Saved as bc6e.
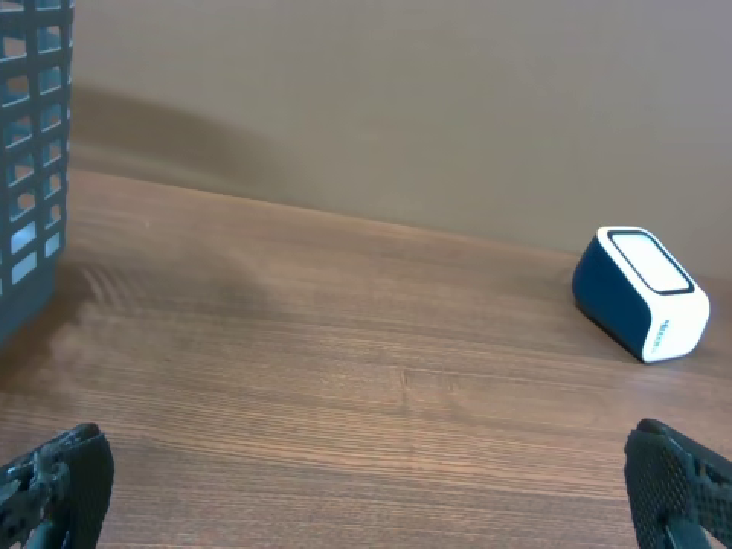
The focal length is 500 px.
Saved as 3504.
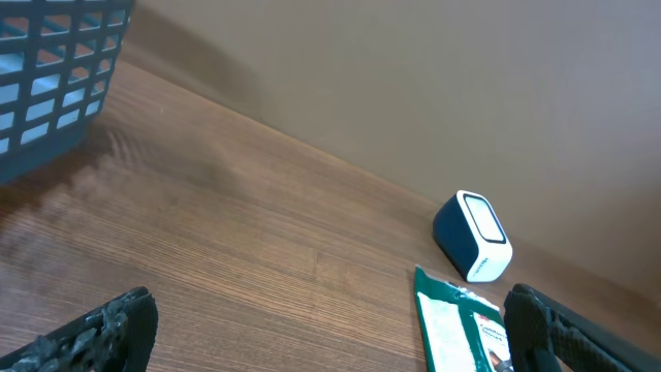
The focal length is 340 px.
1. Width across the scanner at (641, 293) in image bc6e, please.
13.5cm.
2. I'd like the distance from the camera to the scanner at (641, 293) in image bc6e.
45.0cm.
